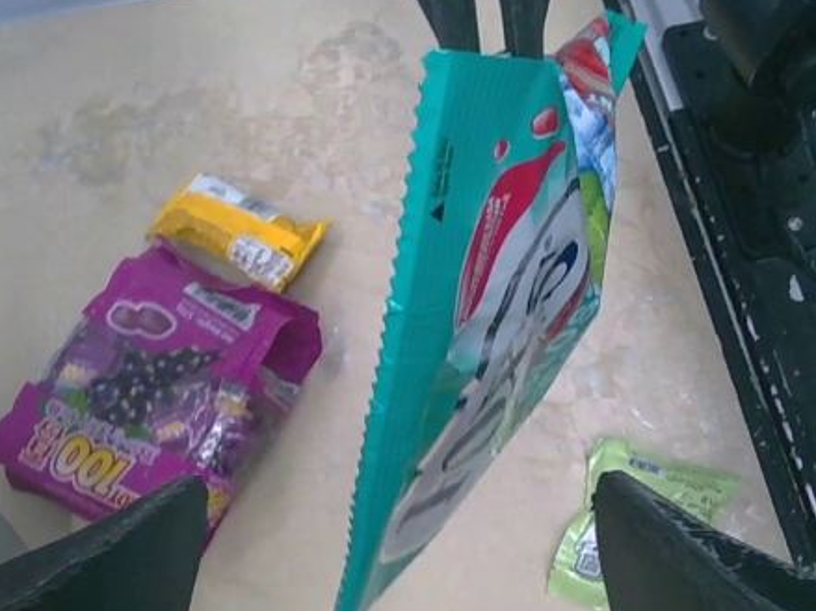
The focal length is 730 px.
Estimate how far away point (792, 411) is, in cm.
44.1
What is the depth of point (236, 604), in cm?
42.5
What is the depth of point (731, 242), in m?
0.48
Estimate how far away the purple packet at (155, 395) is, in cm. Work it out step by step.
Real size ≈ 16.1 cm
Opposite edges: (82, 515), (226, 282)
Size in the image = √((226 − 82)² + (515 − 282)²) = 274 px
Distance from the camera = focal length × real size ÷ size in the image = 730 × 16.1 ÷ 274 = 42.9 cm
